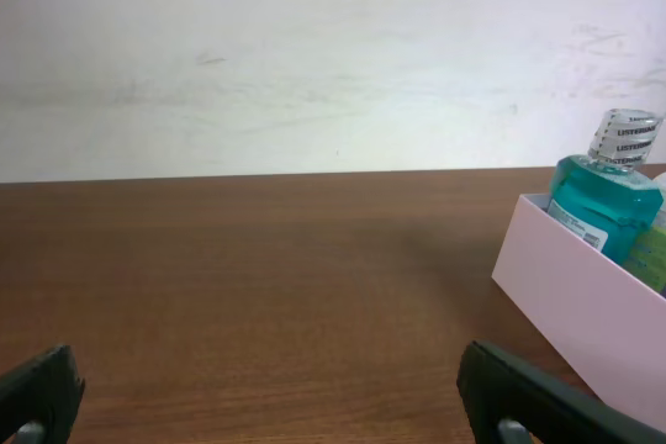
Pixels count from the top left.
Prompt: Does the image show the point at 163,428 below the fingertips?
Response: Yep.

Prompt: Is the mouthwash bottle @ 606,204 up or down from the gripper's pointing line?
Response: Down.

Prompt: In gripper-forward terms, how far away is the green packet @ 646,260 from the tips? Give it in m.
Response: 0.167 m.

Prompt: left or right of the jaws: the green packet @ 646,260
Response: Right.

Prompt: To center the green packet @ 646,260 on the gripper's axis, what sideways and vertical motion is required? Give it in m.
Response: Right by 0.261 m; down by 0.073 m.

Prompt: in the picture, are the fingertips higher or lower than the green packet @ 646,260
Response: Lower.

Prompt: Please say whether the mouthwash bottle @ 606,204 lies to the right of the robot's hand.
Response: Yep.

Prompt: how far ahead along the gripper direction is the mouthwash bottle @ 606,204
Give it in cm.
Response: 19.2 cm.

